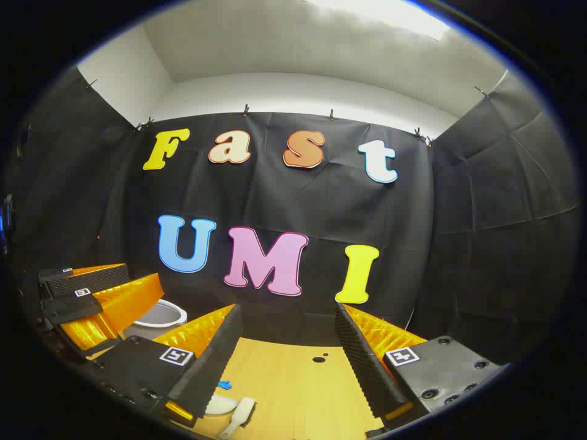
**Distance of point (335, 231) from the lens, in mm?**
973 mm

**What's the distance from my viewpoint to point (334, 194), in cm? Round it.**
102 cm

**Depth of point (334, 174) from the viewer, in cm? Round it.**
105 cm

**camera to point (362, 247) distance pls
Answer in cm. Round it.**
95 cm

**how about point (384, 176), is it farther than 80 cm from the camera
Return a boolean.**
true

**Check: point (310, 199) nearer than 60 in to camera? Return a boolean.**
true

